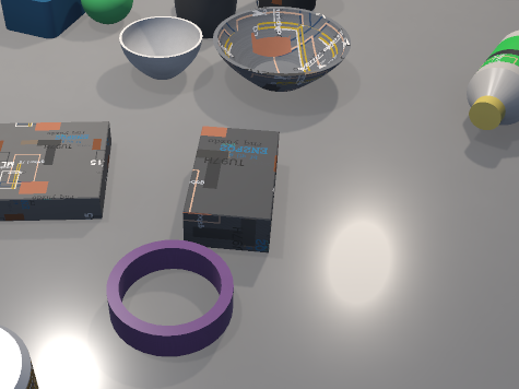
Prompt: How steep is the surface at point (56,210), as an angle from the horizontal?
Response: 90°.

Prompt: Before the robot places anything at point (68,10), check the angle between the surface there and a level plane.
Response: 90°.

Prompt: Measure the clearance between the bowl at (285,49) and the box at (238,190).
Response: 8.0 cm.

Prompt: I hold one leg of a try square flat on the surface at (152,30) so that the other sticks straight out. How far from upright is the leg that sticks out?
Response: 68°.

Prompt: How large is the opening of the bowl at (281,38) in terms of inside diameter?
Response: 13.5 cm.

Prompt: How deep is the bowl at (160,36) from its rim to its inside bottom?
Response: 3.8 cm.

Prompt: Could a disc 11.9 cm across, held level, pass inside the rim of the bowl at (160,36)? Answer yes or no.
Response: No.

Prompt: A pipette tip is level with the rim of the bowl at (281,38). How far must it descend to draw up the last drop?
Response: 4.3 cm.

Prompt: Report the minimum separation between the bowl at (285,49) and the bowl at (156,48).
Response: 1.2 cm.

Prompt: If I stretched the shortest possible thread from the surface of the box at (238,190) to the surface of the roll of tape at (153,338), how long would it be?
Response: 1.7 cm.

